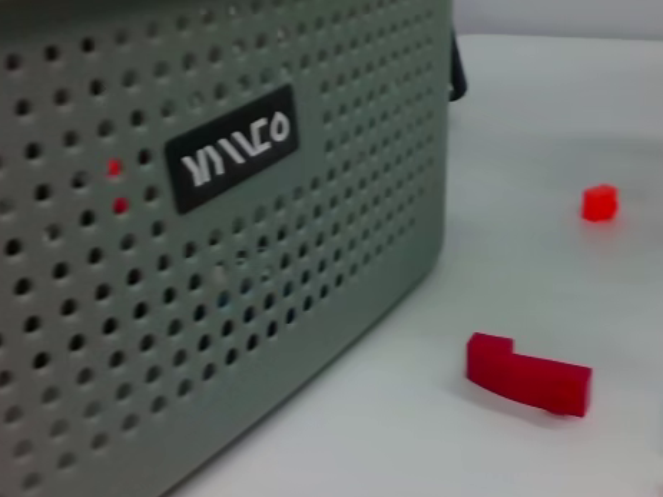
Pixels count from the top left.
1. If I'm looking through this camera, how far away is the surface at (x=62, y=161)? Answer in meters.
0.214
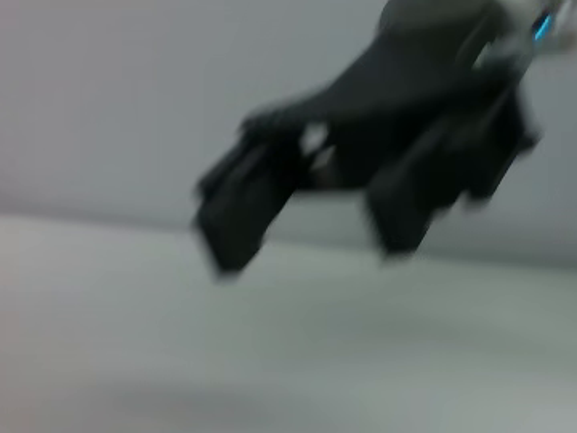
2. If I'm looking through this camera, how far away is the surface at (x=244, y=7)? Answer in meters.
0.809
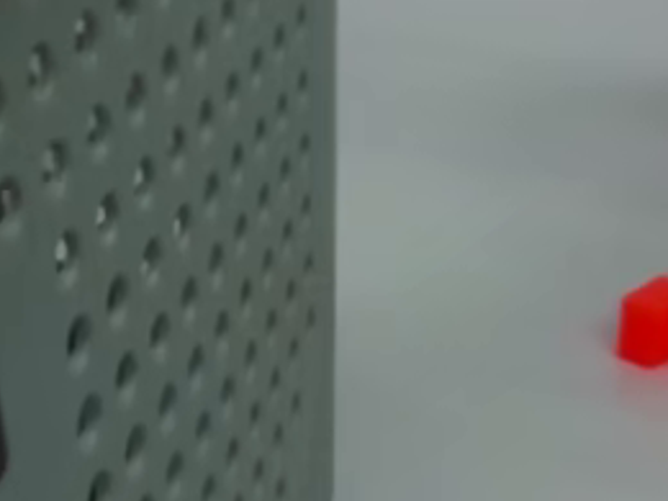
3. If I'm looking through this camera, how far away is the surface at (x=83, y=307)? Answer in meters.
0.169
